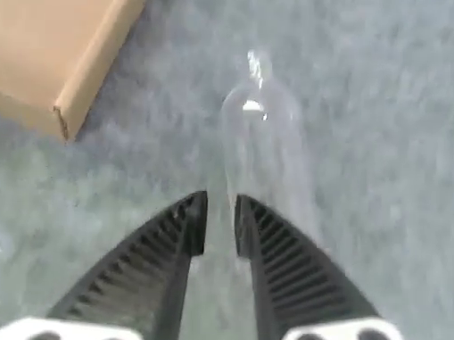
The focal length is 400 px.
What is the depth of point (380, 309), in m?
0.22
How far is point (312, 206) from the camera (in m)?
0.22
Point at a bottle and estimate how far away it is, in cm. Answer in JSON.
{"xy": [264, 147], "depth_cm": 22.2}
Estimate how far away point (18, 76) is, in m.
0.19
